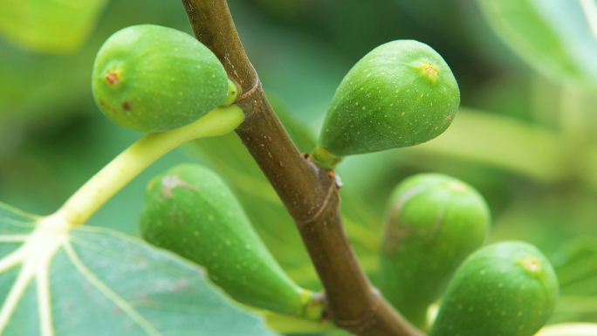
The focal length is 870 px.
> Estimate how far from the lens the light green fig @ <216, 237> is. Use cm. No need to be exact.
22 centimeters.
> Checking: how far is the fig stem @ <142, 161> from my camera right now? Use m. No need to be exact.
0.18 meters.
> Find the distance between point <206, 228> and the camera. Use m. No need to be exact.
0.22 meters.
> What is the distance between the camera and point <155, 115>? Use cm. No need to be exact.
17 centimeters.
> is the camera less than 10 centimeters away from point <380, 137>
No.
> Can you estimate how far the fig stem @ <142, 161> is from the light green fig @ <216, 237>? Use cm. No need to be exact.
4 centimeters.
